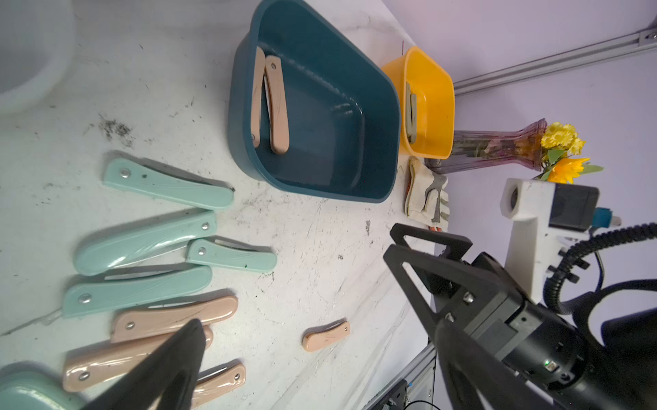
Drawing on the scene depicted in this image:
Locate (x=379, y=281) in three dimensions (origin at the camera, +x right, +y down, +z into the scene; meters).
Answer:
(0.112, 0.147, 0.459)

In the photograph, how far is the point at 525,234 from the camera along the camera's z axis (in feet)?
0.599

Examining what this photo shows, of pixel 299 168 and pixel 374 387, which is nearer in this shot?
pixel 299 168

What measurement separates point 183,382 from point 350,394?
1.412 ft

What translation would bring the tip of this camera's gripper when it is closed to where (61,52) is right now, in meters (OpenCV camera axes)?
(-0.128, -0.119, 0.016)

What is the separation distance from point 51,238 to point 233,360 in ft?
0.623

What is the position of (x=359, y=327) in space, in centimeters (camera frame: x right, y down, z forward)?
(6.5, 21.3, 41.7)

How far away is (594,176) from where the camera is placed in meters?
0.512

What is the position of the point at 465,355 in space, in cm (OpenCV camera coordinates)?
(4.8, 4.8, 7.7)

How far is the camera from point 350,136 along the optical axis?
36.5cm

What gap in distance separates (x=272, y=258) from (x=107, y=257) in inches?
5.62

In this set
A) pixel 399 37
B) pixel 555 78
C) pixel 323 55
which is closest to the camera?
pixel 323 55

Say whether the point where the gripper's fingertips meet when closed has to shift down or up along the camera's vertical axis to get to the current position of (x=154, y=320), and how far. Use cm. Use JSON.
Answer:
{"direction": "down", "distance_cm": 4.1}

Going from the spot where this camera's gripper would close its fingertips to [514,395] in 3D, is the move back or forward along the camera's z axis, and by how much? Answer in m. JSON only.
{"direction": "back", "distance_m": 0.035}

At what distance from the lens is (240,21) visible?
0.237 m

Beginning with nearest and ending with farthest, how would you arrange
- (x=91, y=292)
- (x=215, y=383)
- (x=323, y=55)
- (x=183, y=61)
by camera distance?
(x=91, y=292) → (x=183, y=61) → (x=215, y=383) → (x=323, y=55)

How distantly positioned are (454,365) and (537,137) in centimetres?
52.2

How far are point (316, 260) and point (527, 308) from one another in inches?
9.12

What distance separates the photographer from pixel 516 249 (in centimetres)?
19.2

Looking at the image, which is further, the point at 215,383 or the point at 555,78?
the point at 555,78

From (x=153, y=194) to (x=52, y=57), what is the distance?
0.323 feet

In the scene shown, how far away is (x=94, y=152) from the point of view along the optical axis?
16.8cm

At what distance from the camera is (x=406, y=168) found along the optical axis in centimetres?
51.5

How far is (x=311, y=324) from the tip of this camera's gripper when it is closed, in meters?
0.264

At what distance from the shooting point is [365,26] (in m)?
0.384

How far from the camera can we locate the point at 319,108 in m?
0.317

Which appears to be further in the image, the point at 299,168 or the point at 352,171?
the point at 352,171
